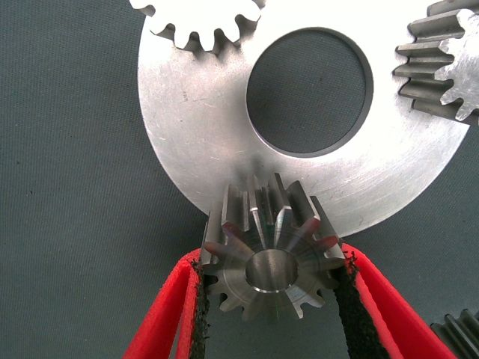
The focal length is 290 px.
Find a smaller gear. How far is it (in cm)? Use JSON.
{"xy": [270, 250], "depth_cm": 8.2}
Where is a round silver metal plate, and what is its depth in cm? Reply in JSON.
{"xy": [363, 179], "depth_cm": 12.7}
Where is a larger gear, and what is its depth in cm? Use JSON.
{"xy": [441, 67], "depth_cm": 8.4}
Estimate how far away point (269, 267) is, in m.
0.083
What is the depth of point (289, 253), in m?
0.082
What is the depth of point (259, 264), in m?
0.083
